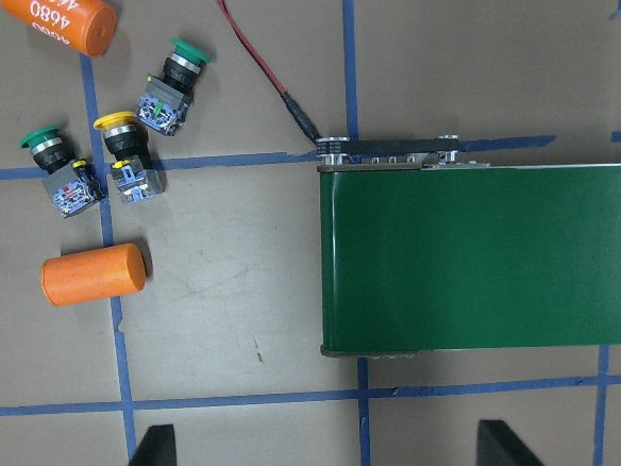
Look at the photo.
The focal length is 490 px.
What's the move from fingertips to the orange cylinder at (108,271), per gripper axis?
left 169 mm; up 13 mm; forward 278 mm
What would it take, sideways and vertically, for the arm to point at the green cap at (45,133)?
left 223 mm; up 134 mm
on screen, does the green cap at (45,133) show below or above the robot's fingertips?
above
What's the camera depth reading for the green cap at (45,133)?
approx. 431 mm
